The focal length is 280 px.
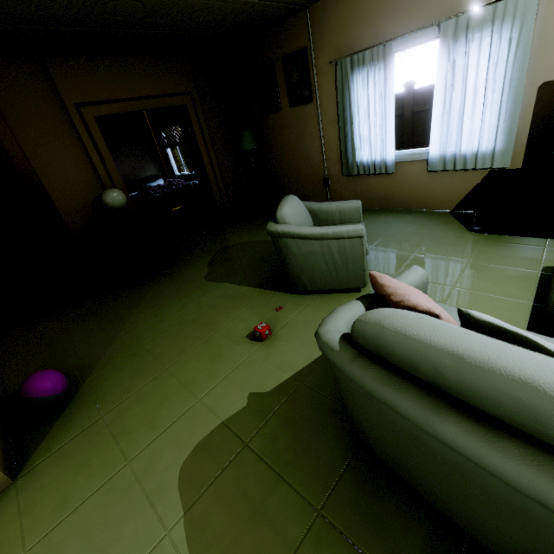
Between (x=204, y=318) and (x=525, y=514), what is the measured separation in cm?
246

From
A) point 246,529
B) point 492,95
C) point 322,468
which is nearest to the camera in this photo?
point 246,529

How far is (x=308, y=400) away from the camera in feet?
5.65

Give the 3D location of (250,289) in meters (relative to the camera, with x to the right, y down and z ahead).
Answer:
(-0.29, 0.14, 3.06)

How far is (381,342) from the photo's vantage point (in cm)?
93

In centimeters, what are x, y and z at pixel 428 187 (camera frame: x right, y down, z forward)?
(213, -125, 388)

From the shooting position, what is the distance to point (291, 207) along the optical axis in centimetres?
249

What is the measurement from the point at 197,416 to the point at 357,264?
170 centimetres

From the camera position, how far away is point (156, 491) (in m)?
1.44

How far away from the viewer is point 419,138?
786 centimetres

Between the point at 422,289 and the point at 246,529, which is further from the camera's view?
the point at 422,289

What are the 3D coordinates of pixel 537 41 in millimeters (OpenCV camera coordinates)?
(2490, -2250, 2643)

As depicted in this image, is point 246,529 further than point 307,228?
No

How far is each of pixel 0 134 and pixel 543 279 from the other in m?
6.83

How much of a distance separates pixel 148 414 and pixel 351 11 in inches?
194

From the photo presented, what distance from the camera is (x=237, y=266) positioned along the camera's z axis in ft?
12.0

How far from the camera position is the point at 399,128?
8.06 m

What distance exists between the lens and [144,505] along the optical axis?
4.58ft

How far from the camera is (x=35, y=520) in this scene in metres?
1.44

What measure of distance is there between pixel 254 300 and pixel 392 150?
117 inches

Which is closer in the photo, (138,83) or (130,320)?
(130,320)

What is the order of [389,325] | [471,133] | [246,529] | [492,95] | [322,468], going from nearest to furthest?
[389,325] → [246,529] → [322,468] → [492,95] → [471,133]

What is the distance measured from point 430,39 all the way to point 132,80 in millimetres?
4003
